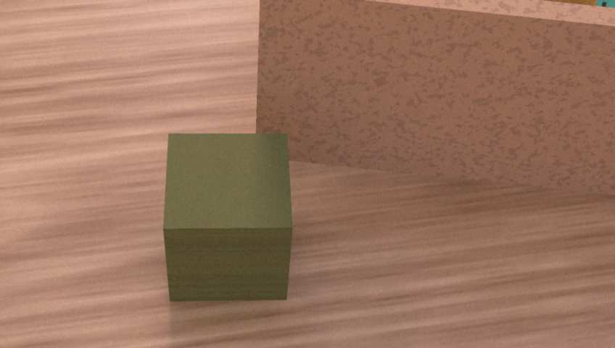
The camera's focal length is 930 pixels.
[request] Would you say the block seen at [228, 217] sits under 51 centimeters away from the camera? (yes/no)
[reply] yes
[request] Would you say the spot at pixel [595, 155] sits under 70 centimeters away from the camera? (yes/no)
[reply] yes
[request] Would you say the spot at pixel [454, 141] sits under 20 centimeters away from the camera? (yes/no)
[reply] no
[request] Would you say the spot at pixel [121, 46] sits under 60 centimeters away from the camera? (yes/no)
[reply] yes
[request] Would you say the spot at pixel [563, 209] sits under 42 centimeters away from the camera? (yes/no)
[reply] yes
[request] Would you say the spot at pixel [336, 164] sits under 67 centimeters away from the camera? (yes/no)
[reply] yes
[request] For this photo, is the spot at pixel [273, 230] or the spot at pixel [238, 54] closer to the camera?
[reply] I'd say the spot at pixel [273, 230].
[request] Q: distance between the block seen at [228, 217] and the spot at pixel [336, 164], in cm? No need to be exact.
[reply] approx 8 centimeters
